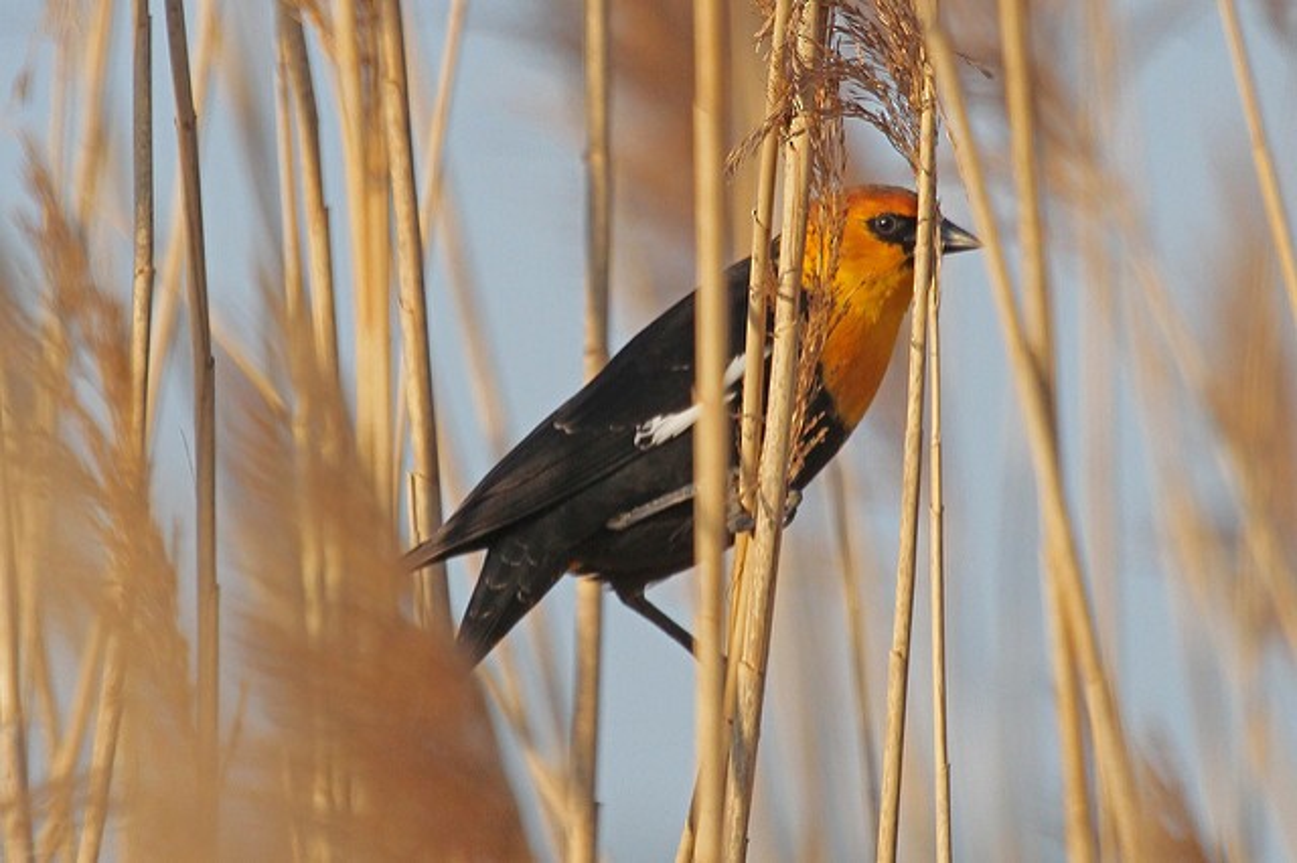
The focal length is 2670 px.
Input: Planning a pinch grasp on the bird: how wide is it?
Output: 7.9 centimetres
Input: Can u tell how long the bird is
Output: 24.0 centimetres
